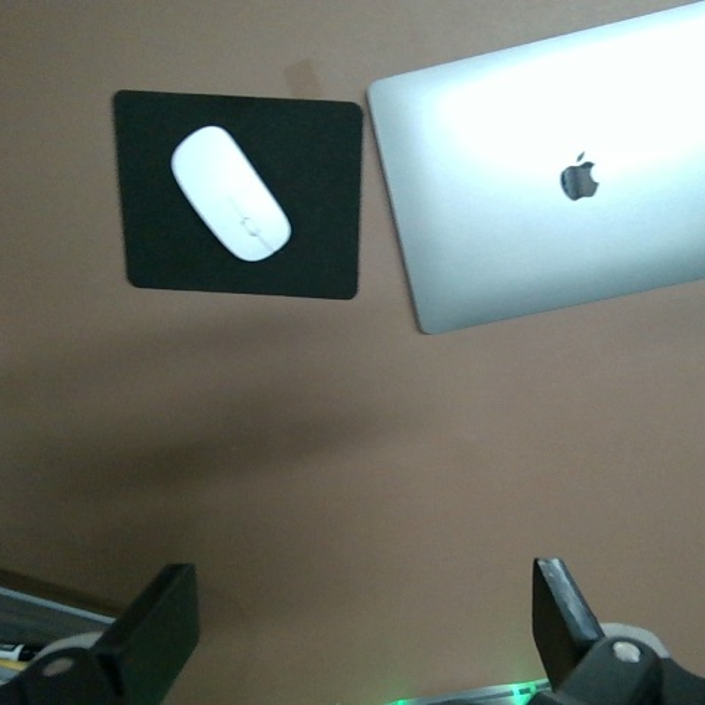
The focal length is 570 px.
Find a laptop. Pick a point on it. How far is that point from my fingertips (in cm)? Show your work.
Where the fingertips would meet: pixel (368, 574), depth ≈ 16.4 cm
Laptop: pixel (576, 168), depth ≈ 46.1 cm
Ahead = object depth - fingertip depth = 46.1 - 16.4 = 29.7 cm
Right of the fingertips ≈ 15.0 cm
Down from the fingertips ≈ -21.7 cm
Straight-line distance = √(ahead² + right² + down²) = √(29.7² + 15.0² + (-21.7)²) = 39.7 cm
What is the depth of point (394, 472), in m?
0.552
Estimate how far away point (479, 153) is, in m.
0.459
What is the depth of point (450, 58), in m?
0.445
